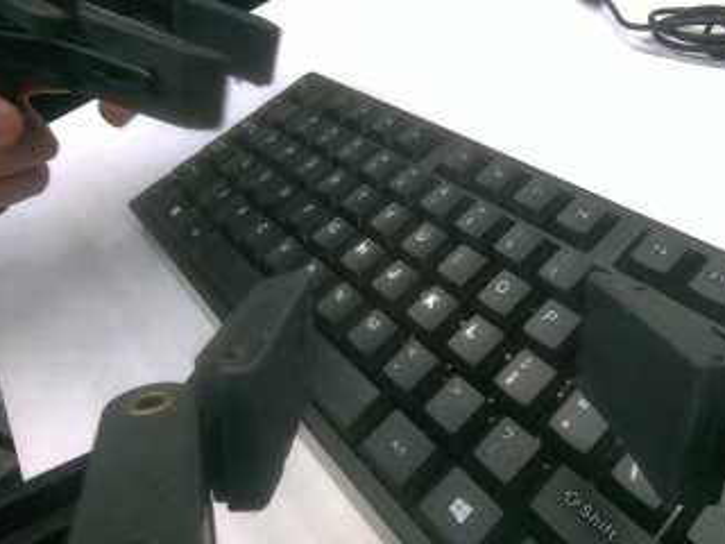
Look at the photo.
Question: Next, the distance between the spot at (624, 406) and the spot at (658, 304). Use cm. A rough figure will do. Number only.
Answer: 2

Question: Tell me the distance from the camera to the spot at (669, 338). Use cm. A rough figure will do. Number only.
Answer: 7

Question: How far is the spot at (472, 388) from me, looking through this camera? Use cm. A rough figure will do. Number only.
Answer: 14

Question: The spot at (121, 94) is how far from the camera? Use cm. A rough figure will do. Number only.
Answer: 15

